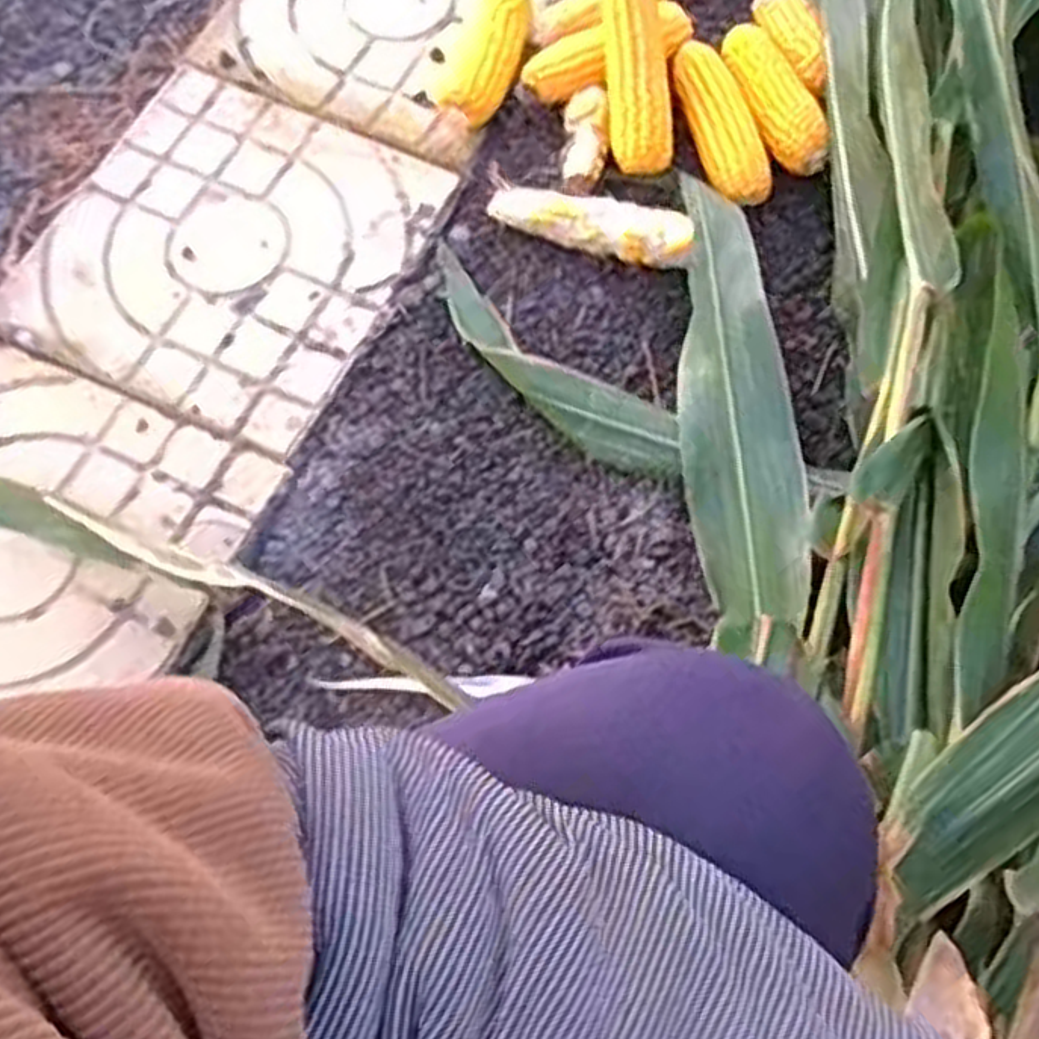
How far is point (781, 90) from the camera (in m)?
0.924
